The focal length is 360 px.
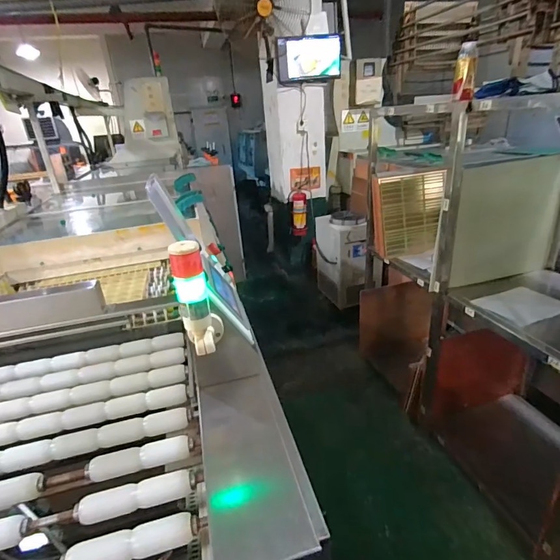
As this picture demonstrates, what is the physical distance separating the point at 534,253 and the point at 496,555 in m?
1.23

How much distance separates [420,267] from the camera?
1.83 metres

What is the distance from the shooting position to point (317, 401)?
2069mm

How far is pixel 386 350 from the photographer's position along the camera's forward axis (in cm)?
237.4

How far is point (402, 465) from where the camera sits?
5.659 ft

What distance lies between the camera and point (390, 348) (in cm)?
237.1

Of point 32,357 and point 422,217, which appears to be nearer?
point 32,357

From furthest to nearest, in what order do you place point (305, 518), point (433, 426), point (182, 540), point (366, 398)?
point (366, 398)
point (433, 426)
point (182, 540)
point (305, 518)

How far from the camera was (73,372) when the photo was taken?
0.96 metres

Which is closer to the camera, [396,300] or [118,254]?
[118,254]

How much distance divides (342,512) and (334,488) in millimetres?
106

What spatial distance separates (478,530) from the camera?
57.05 inches

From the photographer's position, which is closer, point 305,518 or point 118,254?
point 305,518

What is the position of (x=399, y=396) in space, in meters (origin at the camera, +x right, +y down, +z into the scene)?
(0.765, 0.744, 2.330)

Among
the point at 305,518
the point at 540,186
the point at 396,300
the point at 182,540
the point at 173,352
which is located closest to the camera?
the point at 305,518

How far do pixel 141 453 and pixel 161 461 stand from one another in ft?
0.14

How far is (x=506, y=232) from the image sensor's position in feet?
5.24

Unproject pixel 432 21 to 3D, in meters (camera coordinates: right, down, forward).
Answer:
(0.659, -1.117, 1.571)

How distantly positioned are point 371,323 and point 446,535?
3.842 feet

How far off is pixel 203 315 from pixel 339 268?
92.79 inches

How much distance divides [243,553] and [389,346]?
2.04 metres

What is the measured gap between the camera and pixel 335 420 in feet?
6.39

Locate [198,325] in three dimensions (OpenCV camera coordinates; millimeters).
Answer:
(-141, 80, 635)
